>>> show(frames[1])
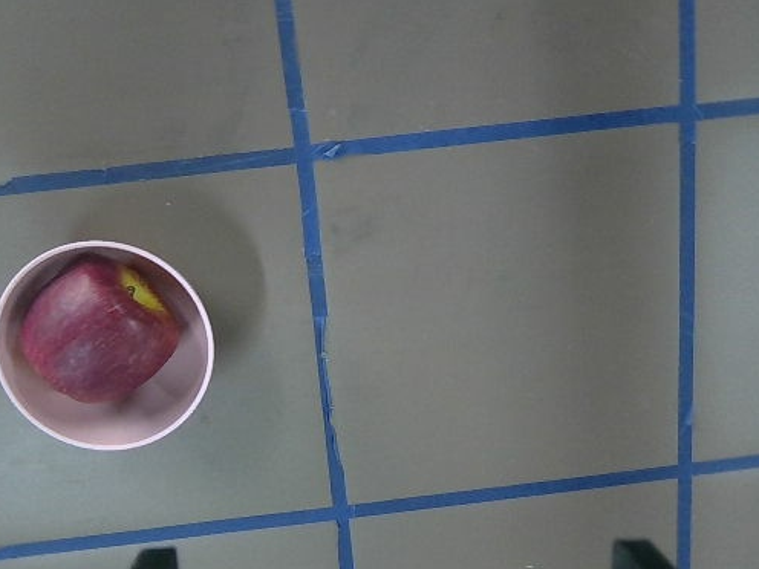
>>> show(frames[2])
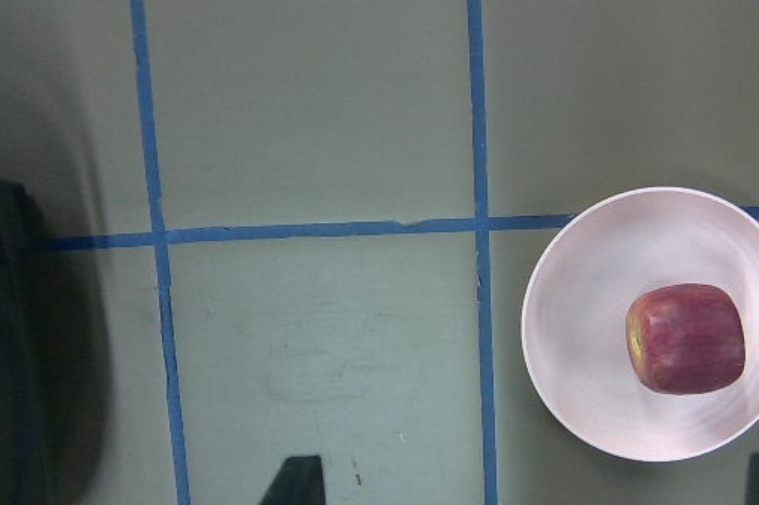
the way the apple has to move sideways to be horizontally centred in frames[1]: right.
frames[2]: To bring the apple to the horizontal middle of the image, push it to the left.
